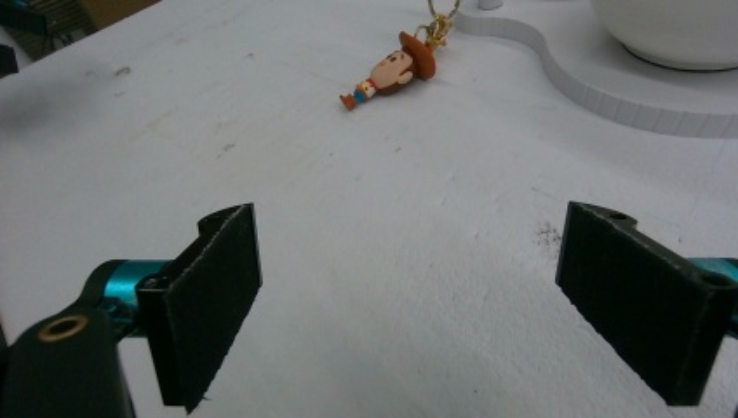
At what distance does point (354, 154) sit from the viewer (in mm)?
242

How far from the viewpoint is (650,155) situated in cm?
19.8

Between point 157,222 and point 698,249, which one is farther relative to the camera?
point 157,222

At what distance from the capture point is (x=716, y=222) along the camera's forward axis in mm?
166

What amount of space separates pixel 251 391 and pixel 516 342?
4.30 inches

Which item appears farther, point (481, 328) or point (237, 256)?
point (481, 328)

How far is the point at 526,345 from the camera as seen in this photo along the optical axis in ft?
0.481

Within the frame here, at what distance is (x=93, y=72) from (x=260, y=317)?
1.364ft

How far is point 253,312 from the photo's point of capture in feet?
0.591

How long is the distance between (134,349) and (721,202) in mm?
282

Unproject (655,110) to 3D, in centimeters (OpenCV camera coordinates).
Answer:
(15.4, -5.3, 20.2)

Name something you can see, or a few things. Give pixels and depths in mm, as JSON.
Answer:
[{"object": "glossy plastic cowboy keychain", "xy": [387, 75], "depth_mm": 266}]

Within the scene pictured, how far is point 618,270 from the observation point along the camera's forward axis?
0.080 meters

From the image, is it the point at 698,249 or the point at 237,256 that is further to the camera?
the point at 698,249

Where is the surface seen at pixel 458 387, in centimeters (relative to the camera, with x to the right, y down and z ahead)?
(3.4, 6.7, 14.2)

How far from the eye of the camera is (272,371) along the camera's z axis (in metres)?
0.159

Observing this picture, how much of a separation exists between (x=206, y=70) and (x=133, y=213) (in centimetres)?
18.4

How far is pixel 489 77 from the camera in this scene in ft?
0.888
